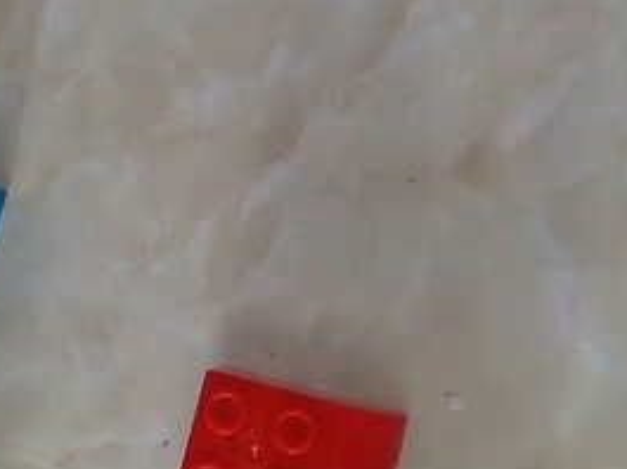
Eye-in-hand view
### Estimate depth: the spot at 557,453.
Somewhere near 22.9 centimetres.

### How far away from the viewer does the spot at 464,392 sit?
Approximately 23.2 centimetres.

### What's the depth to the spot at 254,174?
24.4 centimetres or so.

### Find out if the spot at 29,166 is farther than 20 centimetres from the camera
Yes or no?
Yes.

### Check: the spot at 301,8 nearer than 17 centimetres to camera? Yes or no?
No.

